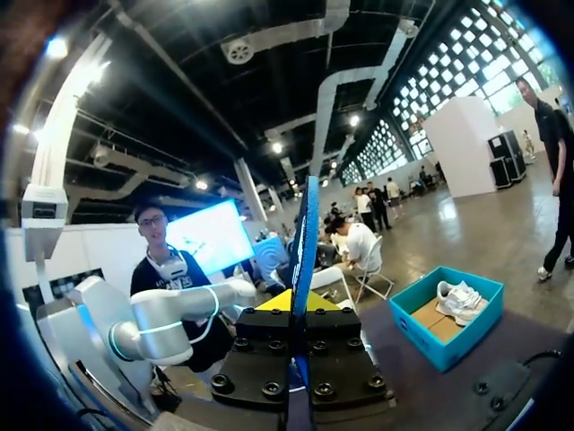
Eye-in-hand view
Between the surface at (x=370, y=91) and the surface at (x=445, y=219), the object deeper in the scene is the surface at (x=370, y=91).
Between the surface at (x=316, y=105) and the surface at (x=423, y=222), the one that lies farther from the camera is the surface at (x=316, y=105).
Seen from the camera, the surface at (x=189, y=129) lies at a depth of 4.21 metres.
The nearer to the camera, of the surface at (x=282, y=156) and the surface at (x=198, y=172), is the surface at (x=198, y=172).
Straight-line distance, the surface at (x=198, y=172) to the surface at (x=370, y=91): 6.86 metres.
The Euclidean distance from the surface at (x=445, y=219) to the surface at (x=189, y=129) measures 7.00 metres.
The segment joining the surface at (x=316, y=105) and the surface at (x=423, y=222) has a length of 4.86 metres.
